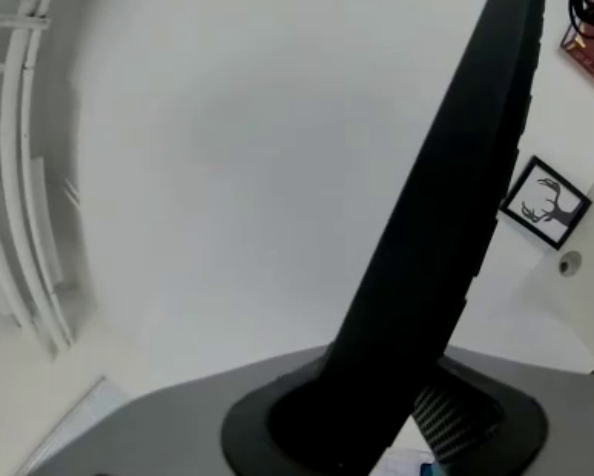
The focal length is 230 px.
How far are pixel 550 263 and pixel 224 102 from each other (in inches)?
36.75

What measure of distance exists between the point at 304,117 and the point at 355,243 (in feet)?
1.08

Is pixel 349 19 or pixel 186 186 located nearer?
pixel 349 19

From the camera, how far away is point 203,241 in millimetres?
796

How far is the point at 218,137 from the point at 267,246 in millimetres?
329

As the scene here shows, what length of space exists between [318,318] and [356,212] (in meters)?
0.38

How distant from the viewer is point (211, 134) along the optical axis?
62.8 centimetres

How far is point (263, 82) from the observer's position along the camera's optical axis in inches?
20.08

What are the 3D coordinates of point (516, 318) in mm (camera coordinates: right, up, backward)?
(607, -254, -453)

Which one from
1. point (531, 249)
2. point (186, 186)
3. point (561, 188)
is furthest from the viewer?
point (186, 186)

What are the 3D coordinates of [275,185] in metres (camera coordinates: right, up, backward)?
(-0.058, 0.134, -0.600)

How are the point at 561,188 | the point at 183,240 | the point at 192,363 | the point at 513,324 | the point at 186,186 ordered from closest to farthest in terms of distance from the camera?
the point at 561,188 → the point at 513,324 → the point at 186,186 → the point at 183,240 → the point at 192,363

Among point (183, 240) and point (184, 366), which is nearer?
point (183, 240)

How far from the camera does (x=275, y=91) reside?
1.661ft

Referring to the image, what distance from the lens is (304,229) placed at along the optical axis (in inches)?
24.15

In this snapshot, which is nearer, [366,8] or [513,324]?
[366,8]

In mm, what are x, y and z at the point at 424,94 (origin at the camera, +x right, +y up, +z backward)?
(244, 301, -374)

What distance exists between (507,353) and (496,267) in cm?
36.7

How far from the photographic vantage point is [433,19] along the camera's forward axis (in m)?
0.30

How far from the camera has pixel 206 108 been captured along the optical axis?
23.76 inches

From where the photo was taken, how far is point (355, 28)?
378 millimetres

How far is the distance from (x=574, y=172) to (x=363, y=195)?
0.53 metres

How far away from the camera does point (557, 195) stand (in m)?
0.30
